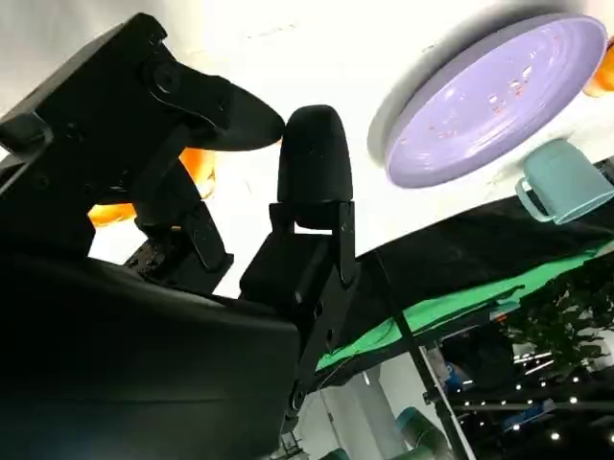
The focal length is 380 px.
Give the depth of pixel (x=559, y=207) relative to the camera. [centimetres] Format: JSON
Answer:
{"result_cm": 48.0}
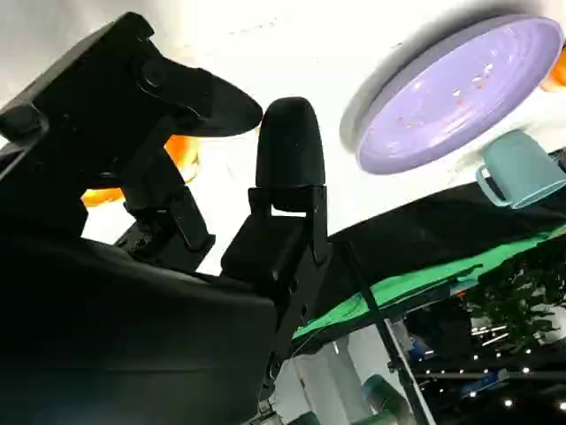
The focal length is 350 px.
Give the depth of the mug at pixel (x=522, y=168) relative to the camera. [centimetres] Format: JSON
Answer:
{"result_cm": 47.2}
